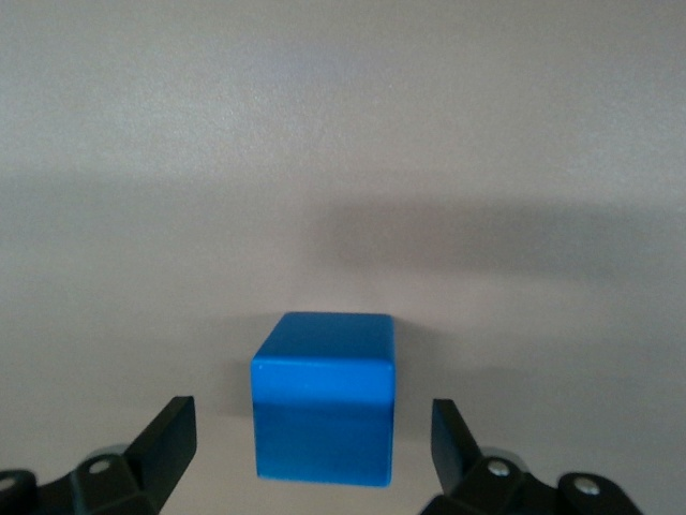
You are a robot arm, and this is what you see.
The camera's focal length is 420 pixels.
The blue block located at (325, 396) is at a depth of 14 centimeters.
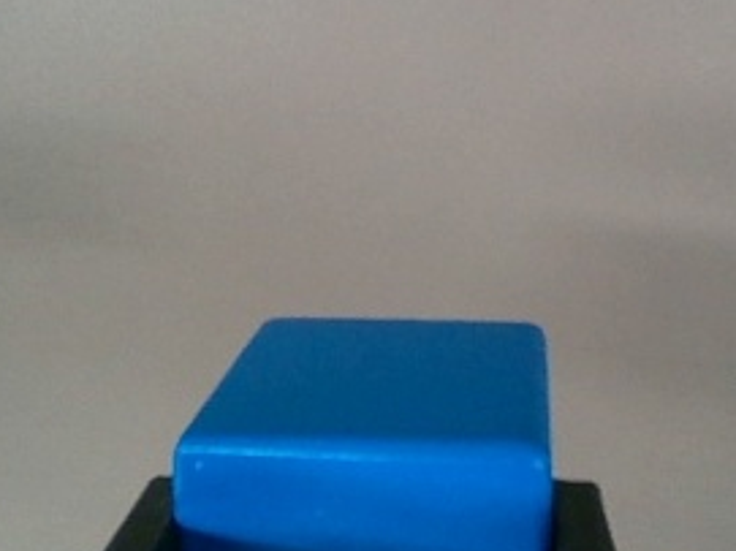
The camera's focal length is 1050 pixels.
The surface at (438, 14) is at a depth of 43 centimeters.
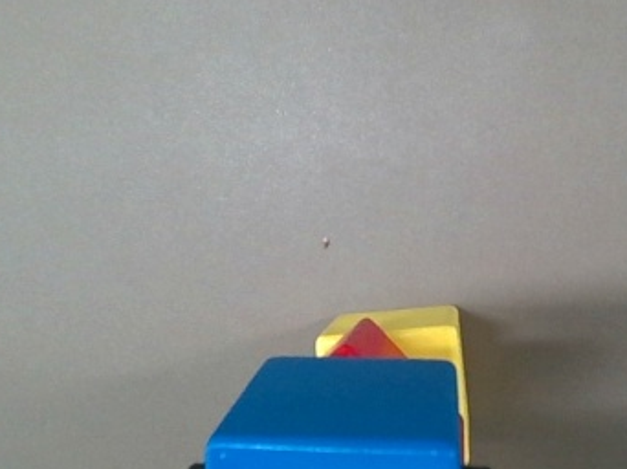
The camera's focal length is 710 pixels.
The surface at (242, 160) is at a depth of 29 centimeters.
